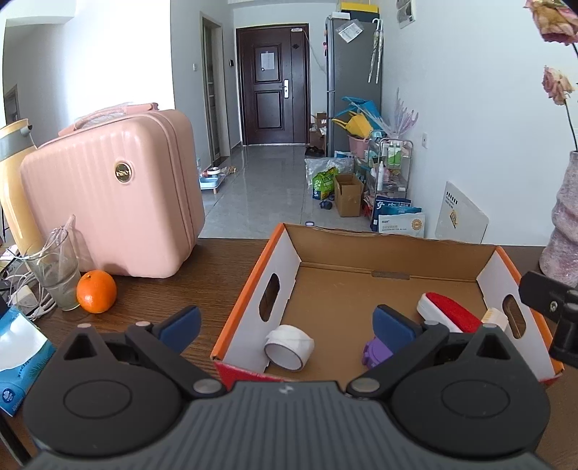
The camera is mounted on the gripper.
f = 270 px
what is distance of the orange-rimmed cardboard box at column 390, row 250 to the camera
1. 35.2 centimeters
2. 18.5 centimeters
1.
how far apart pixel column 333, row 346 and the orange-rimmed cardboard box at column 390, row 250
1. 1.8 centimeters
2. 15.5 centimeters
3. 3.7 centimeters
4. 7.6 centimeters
2.
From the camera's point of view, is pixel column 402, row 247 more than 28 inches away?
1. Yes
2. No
2.
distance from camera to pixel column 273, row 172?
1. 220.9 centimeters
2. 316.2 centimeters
2.
